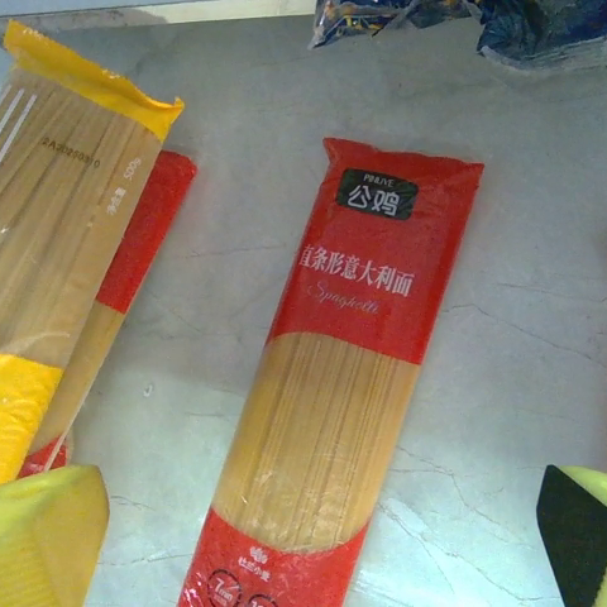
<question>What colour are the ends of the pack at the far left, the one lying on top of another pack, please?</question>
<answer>Yellow</answer>
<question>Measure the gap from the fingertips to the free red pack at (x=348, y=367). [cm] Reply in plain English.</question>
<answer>15.2 centimeters from the fingertips.</answer>
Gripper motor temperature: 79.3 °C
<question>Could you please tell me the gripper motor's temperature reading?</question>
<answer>The gripper motor temperature is 79.3 °C.</answer>
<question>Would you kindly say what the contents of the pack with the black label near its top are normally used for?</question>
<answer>Cooking pasta meals</answer>
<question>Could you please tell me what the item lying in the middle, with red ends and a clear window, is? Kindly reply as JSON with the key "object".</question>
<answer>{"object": "pack of spaghetti"}</answer>
